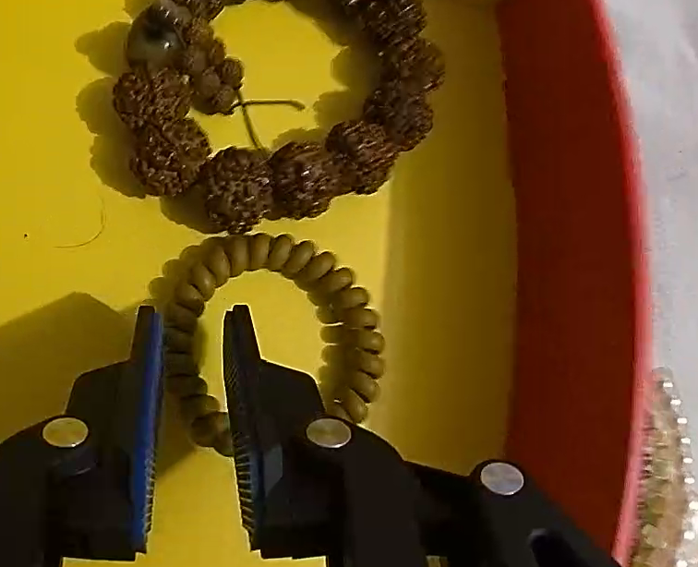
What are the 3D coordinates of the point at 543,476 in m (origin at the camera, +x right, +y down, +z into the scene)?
(0.052, 0.050, 0.136)

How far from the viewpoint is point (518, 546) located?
65 mm

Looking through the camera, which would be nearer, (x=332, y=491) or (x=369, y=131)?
(x=332, y=491)

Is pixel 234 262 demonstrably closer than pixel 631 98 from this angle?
Yes

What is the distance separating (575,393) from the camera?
0.431ft

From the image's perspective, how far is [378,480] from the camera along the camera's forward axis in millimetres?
75

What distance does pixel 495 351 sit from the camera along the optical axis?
0.162m

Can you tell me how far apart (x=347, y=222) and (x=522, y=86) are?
75 millimetres

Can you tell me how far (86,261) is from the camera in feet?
0.445

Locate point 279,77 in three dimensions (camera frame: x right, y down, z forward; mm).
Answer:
(-19, -61, 161)

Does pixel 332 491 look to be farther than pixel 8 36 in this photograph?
No

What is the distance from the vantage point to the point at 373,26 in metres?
0.159

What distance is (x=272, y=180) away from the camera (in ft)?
0.446

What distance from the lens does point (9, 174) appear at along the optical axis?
13.4 cm

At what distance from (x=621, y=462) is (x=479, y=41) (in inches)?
5.56

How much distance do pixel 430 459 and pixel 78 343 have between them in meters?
0.097

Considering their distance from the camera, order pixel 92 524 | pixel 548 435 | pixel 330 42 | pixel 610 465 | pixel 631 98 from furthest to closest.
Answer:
pixel 631 98 > pixel 330 42 > pixel 548 435 > pixel 610 465 > pixel 92 524

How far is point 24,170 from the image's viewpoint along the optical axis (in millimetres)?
135

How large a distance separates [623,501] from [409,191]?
103 millimetres

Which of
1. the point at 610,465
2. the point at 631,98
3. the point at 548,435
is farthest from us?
the point at 631,98

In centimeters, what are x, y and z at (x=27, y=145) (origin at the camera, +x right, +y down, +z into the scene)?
(-8.8, -3.7, 13.7)

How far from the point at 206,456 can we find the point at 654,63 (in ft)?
0.730

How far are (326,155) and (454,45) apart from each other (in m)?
0.075
